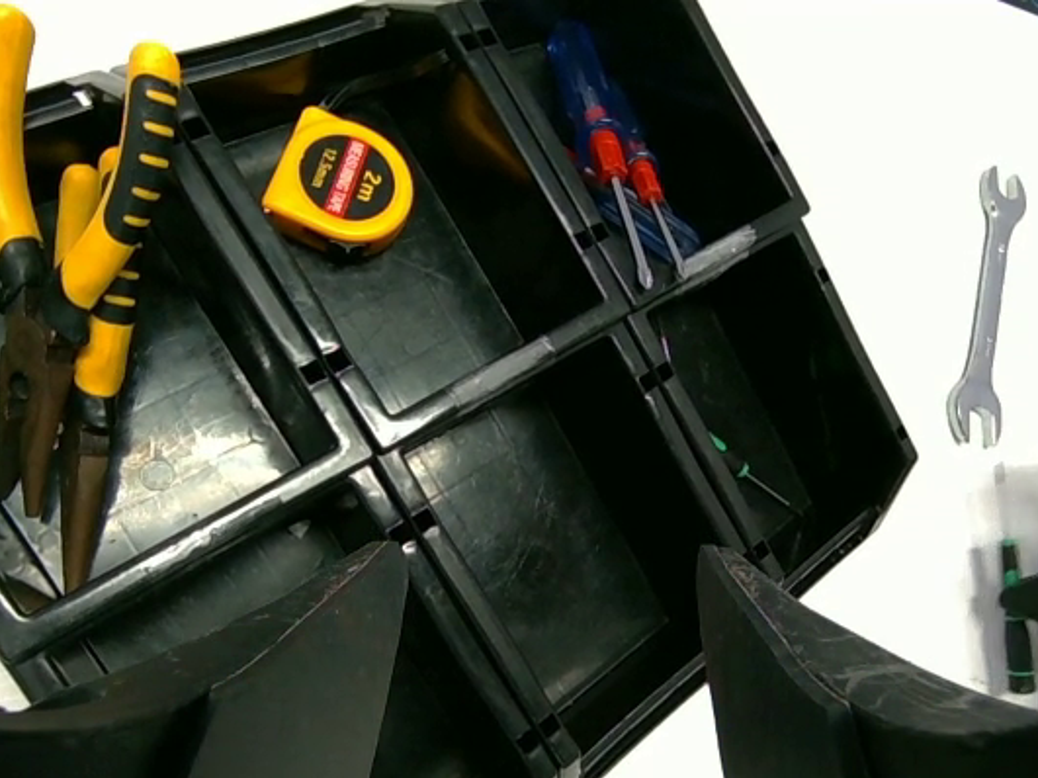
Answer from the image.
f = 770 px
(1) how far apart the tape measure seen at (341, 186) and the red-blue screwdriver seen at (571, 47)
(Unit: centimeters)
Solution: 14.7 cm.
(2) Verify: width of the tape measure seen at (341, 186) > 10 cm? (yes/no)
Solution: No.
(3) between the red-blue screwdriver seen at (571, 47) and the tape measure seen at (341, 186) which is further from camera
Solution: The red-blue screwdriver.
